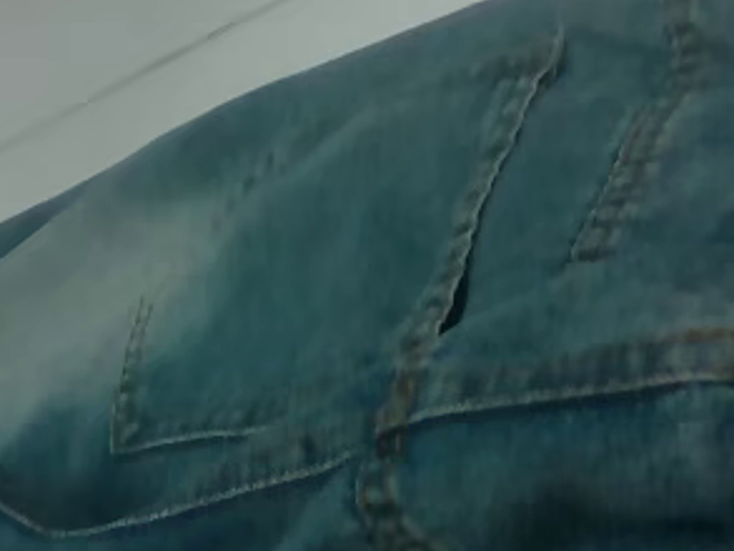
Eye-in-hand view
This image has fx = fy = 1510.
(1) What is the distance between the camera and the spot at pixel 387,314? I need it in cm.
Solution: 35.0 cm.
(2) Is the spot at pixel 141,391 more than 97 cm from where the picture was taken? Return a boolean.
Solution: False
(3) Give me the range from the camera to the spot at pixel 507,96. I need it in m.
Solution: 0.374 m.
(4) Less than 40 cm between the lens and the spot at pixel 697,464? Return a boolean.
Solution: True
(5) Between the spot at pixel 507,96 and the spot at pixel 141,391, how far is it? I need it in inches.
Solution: 5.0 in.
